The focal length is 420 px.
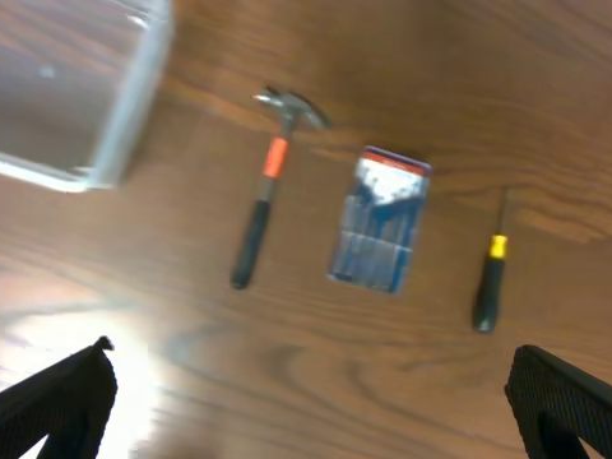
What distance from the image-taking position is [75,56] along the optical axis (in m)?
0.358

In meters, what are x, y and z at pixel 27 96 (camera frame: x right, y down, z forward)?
(-0.238, -0.114, 0.350)

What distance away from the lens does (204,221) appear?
0.376 meters

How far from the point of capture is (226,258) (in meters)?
0.379

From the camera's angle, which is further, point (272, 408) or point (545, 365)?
point (272, 408)

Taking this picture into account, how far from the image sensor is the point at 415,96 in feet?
1.360

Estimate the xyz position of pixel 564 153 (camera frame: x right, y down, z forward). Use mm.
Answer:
(281, -83, 445)

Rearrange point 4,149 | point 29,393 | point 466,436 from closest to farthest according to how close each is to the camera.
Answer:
point 29,393
point 4,149
point 466,436

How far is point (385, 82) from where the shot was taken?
1.342 feet

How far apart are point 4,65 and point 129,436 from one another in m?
0.337

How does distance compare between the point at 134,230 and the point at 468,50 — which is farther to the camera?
the point at 468,50

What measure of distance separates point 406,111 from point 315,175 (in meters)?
0.114

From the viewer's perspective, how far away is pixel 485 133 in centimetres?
42.8

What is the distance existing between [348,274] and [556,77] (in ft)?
1.035

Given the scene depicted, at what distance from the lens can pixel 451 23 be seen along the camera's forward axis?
423mm

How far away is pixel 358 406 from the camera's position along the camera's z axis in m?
0.400

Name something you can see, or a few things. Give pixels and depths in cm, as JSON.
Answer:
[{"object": "hammer", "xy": [263, 203], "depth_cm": 38.2}]

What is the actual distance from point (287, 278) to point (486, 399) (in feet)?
0.802
